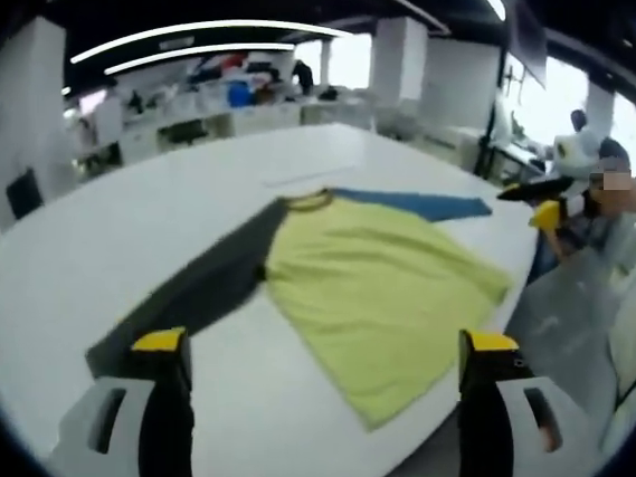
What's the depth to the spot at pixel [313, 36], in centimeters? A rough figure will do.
496 cm
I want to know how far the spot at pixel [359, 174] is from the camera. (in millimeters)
662 mm
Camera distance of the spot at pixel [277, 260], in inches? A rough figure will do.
14 in
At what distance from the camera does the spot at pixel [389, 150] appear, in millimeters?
898 mm
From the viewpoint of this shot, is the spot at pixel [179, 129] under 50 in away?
No
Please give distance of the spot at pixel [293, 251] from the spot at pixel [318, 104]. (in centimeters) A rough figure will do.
259 cm
